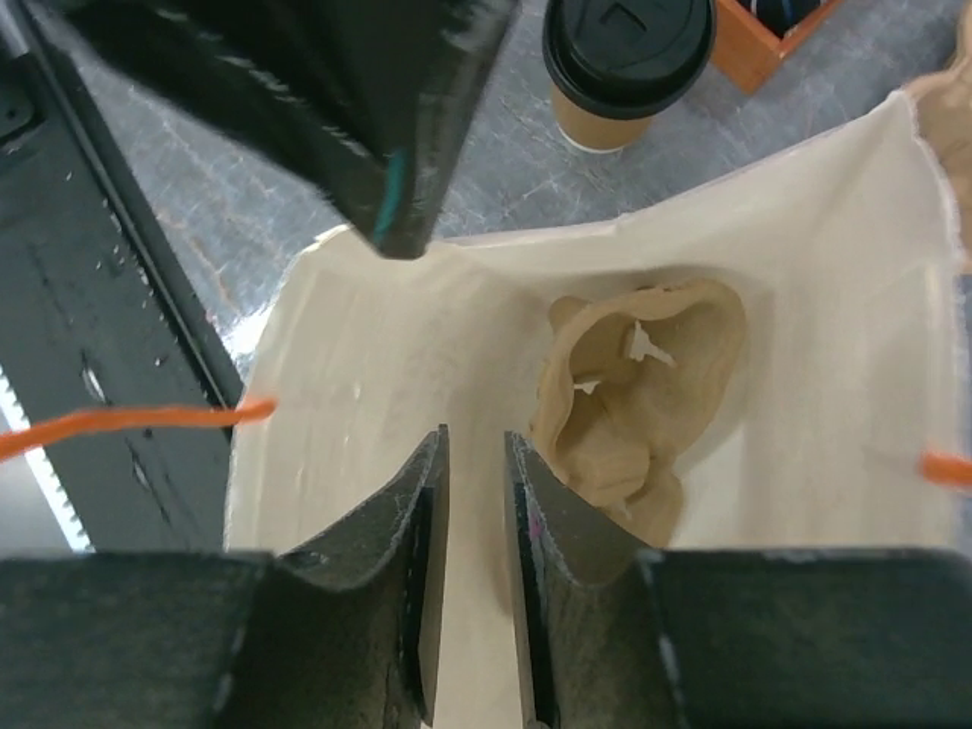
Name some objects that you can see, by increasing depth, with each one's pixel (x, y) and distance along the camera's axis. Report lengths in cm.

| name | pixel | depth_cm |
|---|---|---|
| paper coffee cup | [612, 67] | 28.9 |
| orange box | [744, 50] | 36.3 |

